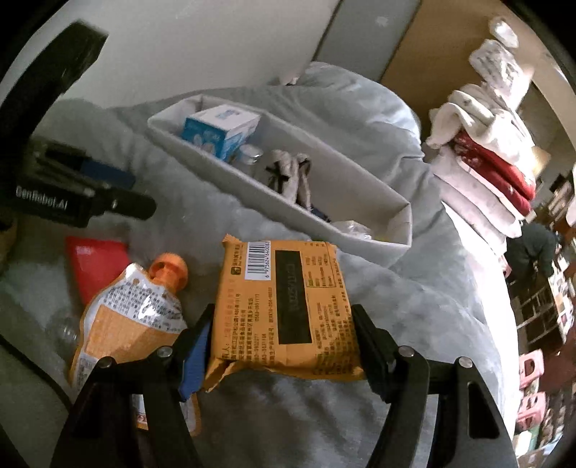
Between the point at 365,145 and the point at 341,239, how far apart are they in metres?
0.351

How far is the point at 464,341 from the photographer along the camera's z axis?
0.108 m

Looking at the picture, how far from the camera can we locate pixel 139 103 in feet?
1.286

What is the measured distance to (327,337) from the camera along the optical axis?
0.288 ft

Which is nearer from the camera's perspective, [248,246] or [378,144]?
[248,246]

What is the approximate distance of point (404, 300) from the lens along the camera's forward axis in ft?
0.456

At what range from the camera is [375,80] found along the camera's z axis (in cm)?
92.0

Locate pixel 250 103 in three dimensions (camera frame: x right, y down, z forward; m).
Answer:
(-0.071, -0.296, 0.369)

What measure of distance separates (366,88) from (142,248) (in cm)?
85.2

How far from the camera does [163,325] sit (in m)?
0.113

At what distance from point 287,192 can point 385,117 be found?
1.658ft

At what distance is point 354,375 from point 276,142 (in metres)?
0.300

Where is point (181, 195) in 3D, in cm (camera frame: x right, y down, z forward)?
(-8.8, -4.7, 16.8)

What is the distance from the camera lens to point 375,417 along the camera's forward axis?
0.277ft

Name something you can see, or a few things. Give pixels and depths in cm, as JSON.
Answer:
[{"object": "bin", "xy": [360, 230], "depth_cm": 27.2}, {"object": "orange packet", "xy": [284, 306], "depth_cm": 9.8}]

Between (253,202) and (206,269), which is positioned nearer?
(206,269)

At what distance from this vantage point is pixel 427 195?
0.390 metres

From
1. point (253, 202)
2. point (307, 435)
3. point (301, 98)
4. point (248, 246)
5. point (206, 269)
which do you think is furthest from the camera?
point (301, 98)
